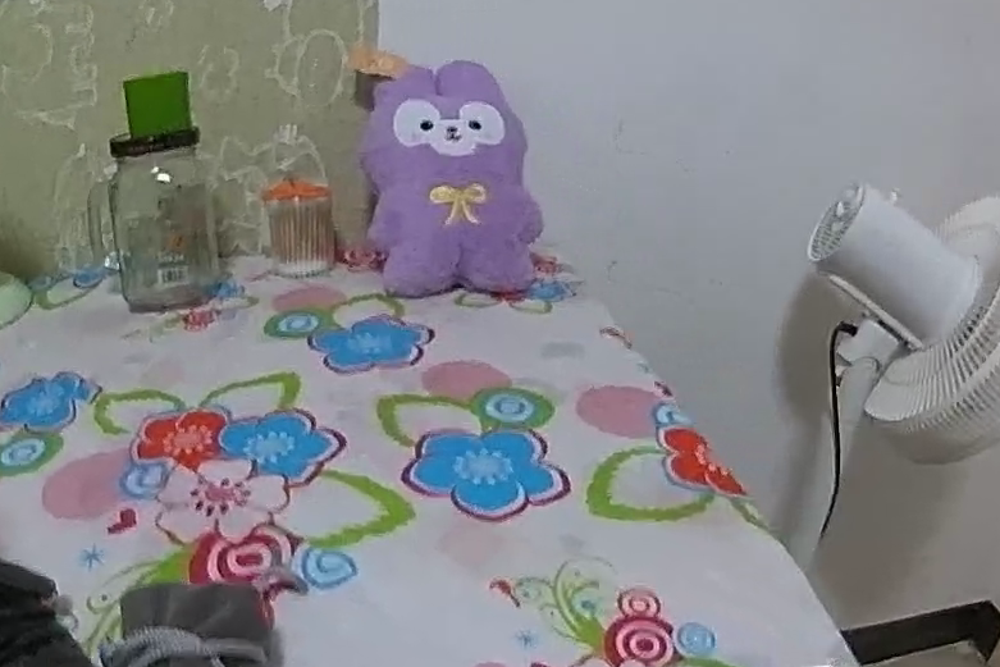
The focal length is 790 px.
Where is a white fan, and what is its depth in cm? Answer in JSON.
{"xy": [973, 304], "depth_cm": 59.1}
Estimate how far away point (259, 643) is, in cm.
25.3
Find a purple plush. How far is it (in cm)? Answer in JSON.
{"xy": [453, 210], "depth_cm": 58.7}
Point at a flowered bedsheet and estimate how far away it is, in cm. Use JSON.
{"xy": [547, 621], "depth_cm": 29.6}
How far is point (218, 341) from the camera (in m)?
0.539
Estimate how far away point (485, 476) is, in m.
0.384
